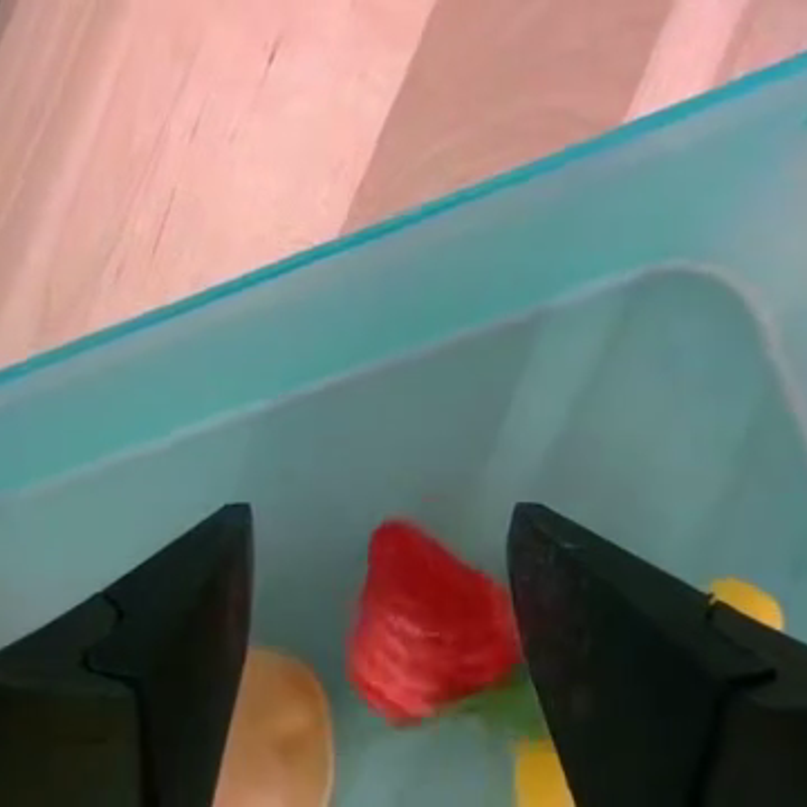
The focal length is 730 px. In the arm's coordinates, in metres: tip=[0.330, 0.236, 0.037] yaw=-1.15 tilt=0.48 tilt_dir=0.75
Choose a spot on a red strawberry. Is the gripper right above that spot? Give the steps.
Red strawberry: pixel (436, 628)
Going straight down, the gripper lands at: (395, 531)
Error right in the image ≈ 0.006 m
Error up in the image ≈ -0.015 m
Image right, in the arm's axes = (cos(yaw), sin(yaw)) = (cos(-1.15), sin(-1.15)) = (0.408, -0.913)
Image up, in the arm's axes = (-sin(yaw), cos(yaw)) = (0.913, 0.408)
Move = error right × image right + error up × image up = 0.006 × (0.408, -0.913) + (-0.015) × (0.913, 0.408) = (-0.011, -0.012) m
New position = tip + move = (0.330, 0.236) + (-0.011, -0.012) = (0.319, 0.224) m
Distance to move = √((-0.011)² + (-0.012)²) = 0.016 m
Lined up (within 0.02 m)? 0.016 < 0.02, so yes
